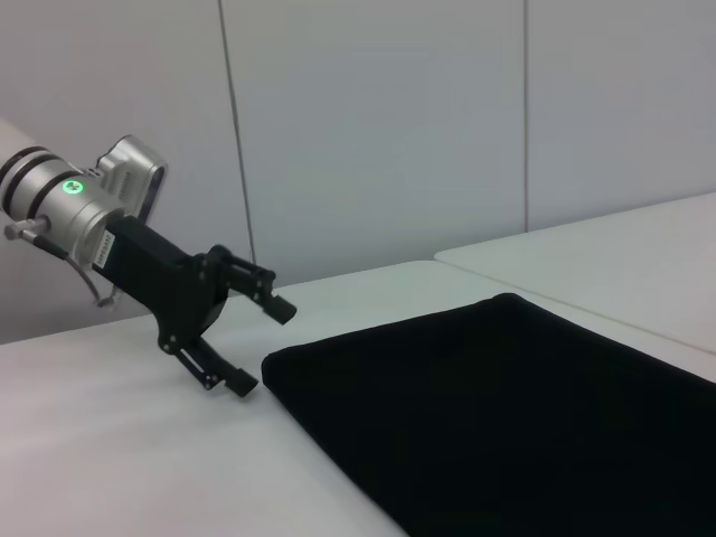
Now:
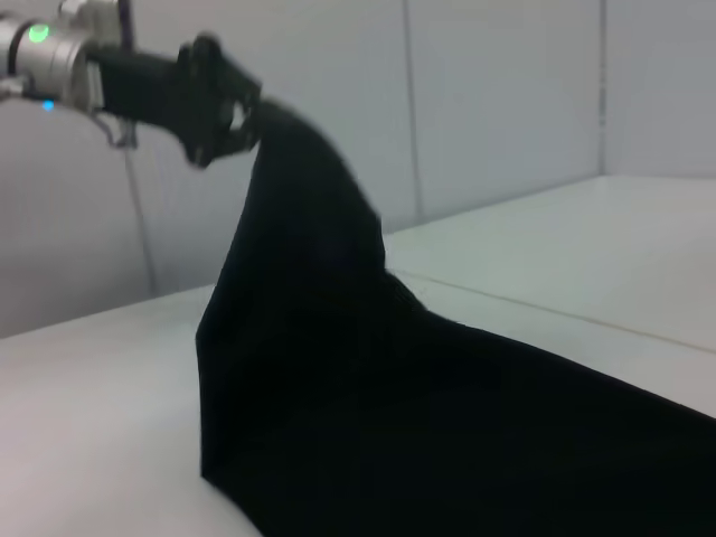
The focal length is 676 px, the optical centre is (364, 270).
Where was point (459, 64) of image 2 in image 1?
[581, 66]
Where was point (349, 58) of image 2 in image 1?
[465, 57]
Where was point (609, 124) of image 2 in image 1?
out of view
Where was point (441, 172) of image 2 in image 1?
[552, 179]
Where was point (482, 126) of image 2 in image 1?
[601, 132]
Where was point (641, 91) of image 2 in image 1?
out of view
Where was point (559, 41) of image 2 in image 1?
[692, 45]
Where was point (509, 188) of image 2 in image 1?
[625, 198]
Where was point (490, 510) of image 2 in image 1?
out of view
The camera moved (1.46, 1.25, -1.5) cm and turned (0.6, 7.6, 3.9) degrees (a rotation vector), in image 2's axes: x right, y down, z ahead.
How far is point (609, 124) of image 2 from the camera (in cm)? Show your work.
Match in image 1: out of view, so can't triangulate
Depth ≈ 118.4 cm
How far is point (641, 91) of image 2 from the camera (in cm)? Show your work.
Match in image 1: out of view, so can't triangulate
Depth ≈ 111.9 cm
